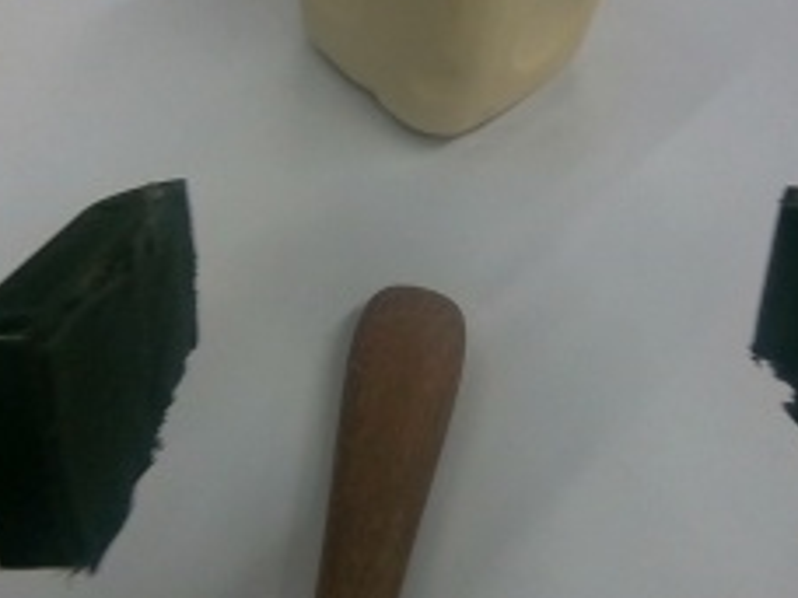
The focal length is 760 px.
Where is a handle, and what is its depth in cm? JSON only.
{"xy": [407, 354], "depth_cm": 19.5}
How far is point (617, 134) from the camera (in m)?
0.263
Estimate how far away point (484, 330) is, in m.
0.220
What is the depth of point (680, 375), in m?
0.216
